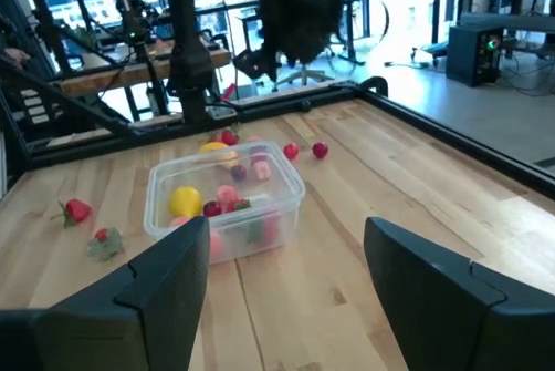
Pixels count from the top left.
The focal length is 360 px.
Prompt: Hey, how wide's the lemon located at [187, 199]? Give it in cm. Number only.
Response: 3.9

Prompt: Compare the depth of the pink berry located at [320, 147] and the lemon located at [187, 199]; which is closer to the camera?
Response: lemon

